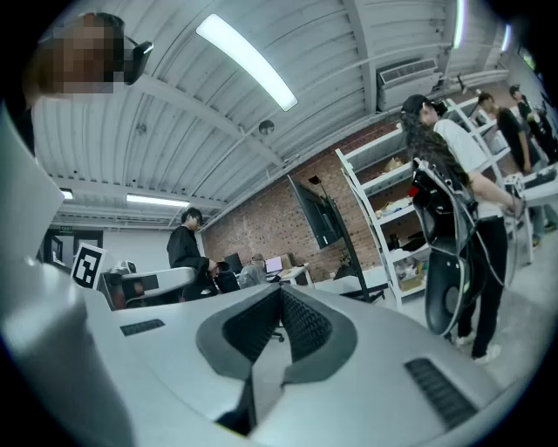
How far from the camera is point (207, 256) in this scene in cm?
410.7

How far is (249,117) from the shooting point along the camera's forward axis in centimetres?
154.4

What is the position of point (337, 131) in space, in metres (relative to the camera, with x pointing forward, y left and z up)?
(1.891, -0.996, 1.536)

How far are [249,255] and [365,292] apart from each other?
2439 millimetres

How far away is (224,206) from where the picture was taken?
11.793 ft

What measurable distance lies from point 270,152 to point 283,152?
341mm

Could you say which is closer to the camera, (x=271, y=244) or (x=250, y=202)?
(x=271, y=244)

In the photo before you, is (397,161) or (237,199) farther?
(237,199)

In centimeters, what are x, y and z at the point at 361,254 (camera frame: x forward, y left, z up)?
(178.3, -124.2, -50.9)

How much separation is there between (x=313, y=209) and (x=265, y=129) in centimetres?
113.8

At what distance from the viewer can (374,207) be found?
170.5cm

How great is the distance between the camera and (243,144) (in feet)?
6.553

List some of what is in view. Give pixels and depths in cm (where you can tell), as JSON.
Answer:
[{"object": "shelving", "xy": [384, 206]}, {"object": "brick wall", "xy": [261, 226], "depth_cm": 282.2}]

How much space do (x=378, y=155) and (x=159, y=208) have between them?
15.286 feet

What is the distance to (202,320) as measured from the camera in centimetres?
6.0

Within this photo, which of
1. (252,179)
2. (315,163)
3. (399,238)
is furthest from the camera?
(252,179)

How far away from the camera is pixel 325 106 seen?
1.606 meters

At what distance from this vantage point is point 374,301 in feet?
4.388
